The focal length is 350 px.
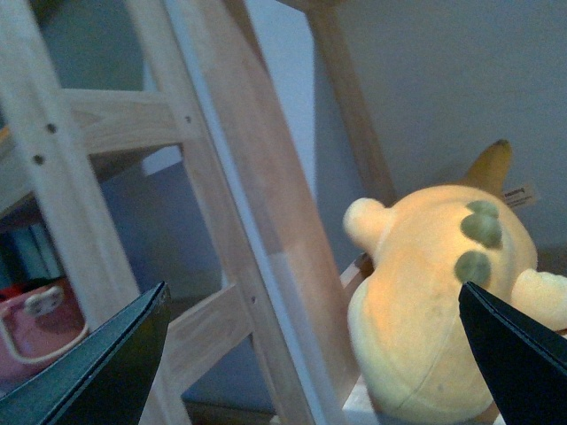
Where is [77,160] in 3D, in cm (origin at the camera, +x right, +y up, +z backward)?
(-23.5, 6.4, -39.9)

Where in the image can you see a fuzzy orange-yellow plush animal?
[434,302]

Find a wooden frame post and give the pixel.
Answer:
[267, 222]

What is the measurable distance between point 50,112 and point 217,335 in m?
0.381

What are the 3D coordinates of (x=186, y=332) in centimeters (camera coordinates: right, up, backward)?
(-14.1, -16.8, -51.0)

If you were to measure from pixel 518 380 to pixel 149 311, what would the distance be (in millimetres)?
86

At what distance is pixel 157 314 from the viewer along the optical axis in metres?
0.088

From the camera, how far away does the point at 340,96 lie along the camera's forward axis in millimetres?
507

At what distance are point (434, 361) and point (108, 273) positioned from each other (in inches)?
14.02

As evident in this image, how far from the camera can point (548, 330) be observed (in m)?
0.077

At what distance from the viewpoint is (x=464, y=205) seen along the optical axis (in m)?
0.223

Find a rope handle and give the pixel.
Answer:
(41, 359)

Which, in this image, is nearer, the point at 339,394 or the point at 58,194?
the point at 339,394

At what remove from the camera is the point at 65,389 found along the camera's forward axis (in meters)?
0.061

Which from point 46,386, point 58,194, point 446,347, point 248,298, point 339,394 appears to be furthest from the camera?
point 248,298

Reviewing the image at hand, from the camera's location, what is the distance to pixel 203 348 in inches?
20.87

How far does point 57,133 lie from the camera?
38.7 centimetres

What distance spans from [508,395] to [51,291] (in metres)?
0.602

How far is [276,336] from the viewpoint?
67.4cm

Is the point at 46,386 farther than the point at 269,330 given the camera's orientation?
No
